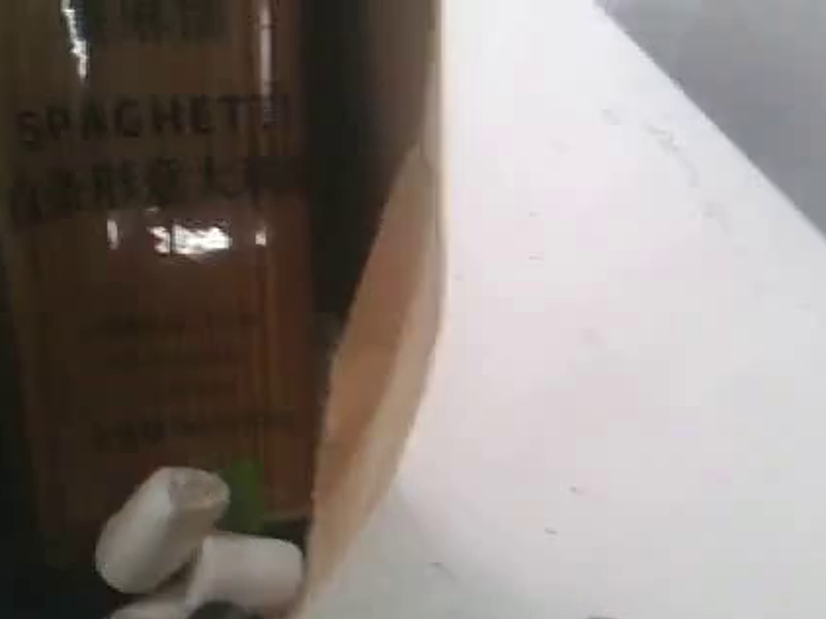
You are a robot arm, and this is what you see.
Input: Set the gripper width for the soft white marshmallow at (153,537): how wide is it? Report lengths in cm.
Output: 2.3 centimeters.
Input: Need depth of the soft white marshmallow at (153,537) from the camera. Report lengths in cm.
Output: 24.9 centimeters.
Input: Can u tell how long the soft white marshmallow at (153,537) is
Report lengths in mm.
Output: 39 millimeters.
